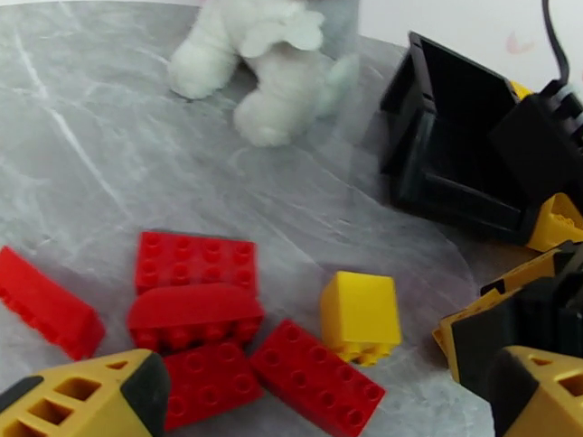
Input: If the gripper must move toward the red bricks at x=198, y=311, should it shift left or right in the camera image?
Output: left
Input: Turn the image a quarter turn anticlockwise: which of the loose yellow brick at x=360, y=316 or the plush husky at x=287, y=23 is then nearer the left-hand edge?
Output: the plush husky
Input: From the camera's point of view, which way should the gripper move to get away from the red bricks at x=198, y=311, right or left?
Output: right
